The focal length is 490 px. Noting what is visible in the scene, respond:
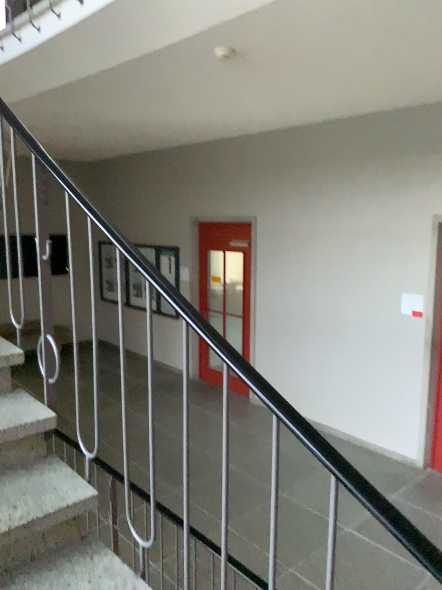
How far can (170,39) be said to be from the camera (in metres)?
2.80

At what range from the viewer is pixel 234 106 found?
4.39 meters

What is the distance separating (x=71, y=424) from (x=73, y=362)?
0.24 m

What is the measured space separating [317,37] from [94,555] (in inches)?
107

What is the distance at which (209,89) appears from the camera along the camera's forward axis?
380 cm

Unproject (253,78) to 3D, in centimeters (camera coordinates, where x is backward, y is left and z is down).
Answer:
(-351, -24, -150)

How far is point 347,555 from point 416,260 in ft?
8.55

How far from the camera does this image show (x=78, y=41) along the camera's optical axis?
315 centimetres

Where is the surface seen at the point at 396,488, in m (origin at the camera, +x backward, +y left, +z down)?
(-4.70, -1.68, 1.91)

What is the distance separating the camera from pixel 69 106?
4305mm

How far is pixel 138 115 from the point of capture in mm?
4691

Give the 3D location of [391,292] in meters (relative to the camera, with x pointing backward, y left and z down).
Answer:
(-4.85, -1.69, 0.04)

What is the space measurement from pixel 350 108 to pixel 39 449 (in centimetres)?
408

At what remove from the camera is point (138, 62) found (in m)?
3.17

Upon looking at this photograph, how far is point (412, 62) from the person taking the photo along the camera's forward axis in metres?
3.16

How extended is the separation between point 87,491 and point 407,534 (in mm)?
1061

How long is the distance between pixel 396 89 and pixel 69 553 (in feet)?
12.5

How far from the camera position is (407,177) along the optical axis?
15.3 ft
